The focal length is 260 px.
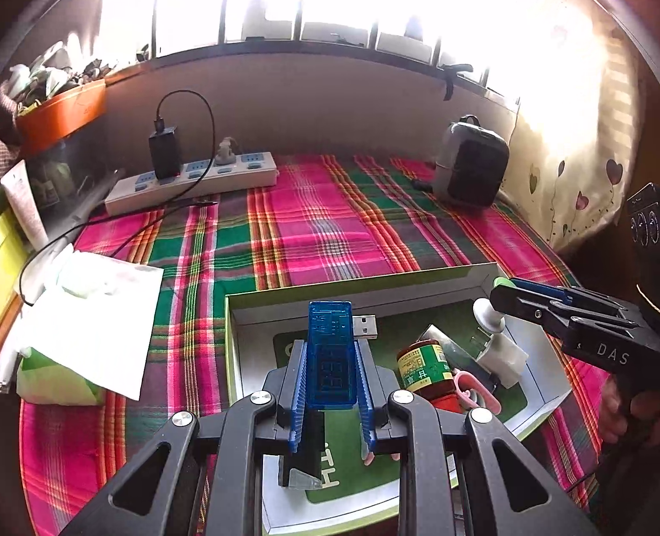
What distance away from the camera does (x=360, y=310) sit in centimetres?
19.9

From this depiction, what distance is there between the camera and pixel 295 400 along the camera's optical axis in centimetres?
7.7

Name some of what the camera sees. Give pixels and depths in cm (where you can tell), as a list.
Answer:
- green label [425, 370]: 14.1 cm
- shallow white-and-green box [371, 290]: 19.1 cm
- translucent blue USB tester [331, 353]: 11.4 cm
- black charger [164, 153]: 27.1 cm
- green tissue pack [84, 327]

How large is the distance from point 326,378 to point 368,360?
0.074 ft

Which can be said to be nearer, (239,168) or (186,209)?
(186,209)

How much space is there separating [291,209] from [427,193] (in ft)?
0.767

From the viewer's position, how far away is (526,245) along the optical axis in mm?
336

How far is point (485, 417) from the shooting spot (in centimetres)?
6.0

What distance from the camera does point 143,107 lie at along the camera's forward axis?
0.332m

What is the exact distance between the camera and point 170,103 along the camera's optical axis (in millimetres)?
348

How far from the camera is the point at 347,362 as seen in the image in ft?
0.365

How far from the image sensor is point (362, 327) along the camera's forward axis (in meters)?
0.127

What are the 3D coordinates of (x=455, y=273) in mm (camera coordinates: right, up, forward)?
(110, -4, 210)

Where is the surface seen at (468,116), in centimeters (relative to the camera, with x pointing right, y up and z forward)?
(22.3, 24.8, 32.3)

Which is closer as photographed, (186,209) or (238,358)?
(238,358)

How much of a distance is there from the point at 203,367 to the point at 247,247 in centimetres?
12.4

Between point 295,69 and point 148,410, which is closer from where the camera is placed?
point 148,410

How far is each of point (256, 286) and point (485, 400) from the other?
0.202m
